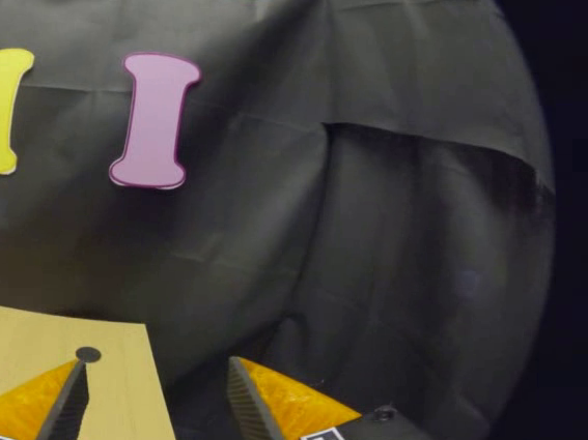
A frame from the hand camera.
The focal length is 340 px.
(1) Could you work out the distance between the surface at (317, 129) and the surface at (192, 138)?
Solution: 33.9 cm
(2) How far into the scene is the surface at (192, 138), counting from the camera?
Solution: 68.3 cm
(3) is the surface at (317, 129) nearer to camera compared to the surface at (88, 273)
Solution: No
